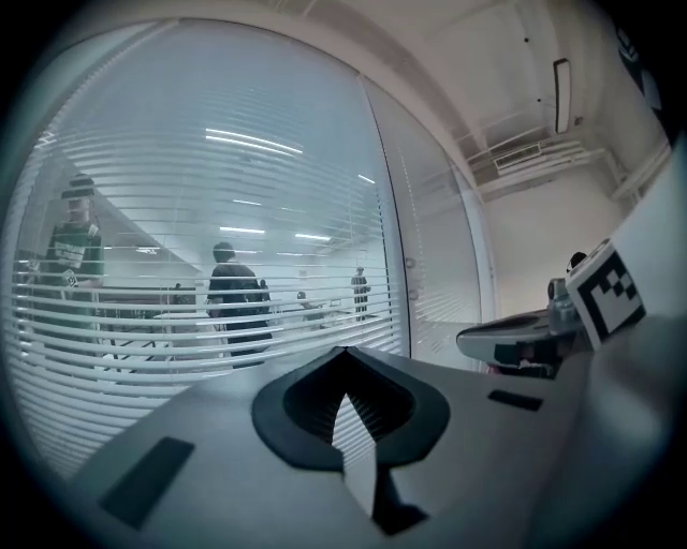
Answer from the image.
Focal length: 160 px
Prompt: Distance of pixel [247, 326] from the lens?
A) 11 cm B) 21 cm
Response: B) 21 cm

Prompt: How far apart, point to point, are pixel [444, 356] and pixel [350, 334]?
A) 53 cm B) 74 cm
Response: A) 53 cm

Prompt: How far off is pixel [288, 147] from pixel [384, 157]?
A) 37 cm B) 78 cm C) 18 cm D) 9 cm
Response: A) 37 cm

